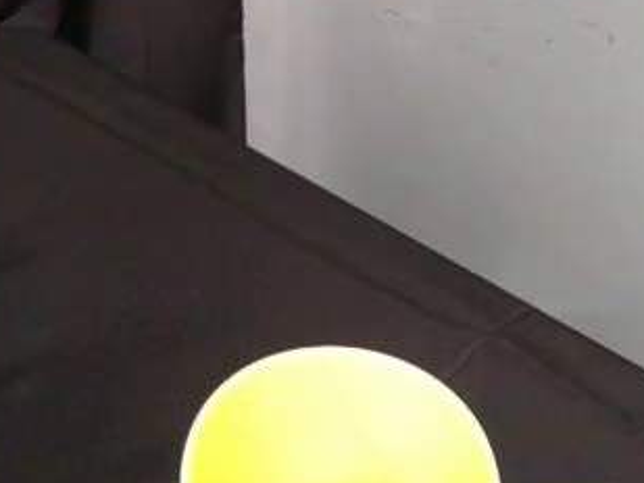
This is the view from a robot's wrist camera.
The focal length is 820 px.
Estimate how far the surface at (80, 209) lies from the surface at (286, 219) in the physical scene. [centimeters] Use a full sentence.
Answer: A straight line from the surface at (286, 219) to the surface at (80, 209) would be 13.3 cm long.
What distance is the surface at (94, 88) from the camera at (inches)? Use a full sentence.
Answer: The range from the camera to the surface at (94, 88) is 26.0 in.
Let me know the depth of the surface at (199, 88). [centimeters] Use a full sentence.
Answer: In this image, the depth of the surface at (199, 88) is roughly 82.3 cm.
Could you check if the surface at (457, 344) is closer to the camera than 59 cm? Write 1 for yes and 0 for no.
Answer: 1
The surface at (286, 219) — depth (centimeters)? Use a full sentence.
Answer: The surface at (286, 219) sits 51.4 cm from the camera.
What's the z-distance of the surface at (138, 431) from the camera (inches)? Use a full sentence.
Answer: Seen from the camera, the surface at (138, 431) lies at a depth of 14.7 in.
